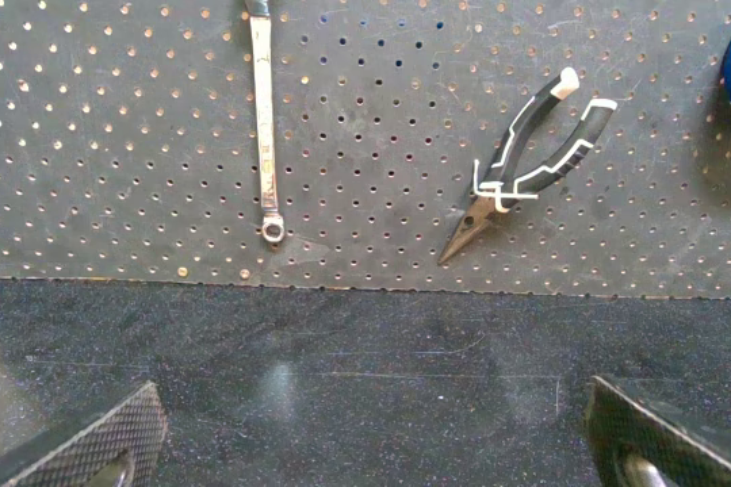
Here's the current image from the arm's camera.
(1) How much do the fingers need to go left or right to get in line with the pliers at pixel x=494, y=202 (inches)? Roughly is fine.
Solution: 3 inches to the right
(2) If you want to line up with the pegboard at pixel x=99, y=156, is it a left or a right move?
Solution: left
(3) How much more forward travel do the fingers need to be level with the pegboard at pixel x=99, y=156 (inches)? Roughly is fine.
Solution: 9 inches
(4) How far must you still advance to be level with the pliers at pixel x=494, y=202 (inches)? Roughly is fine.
Solution: 9 inches
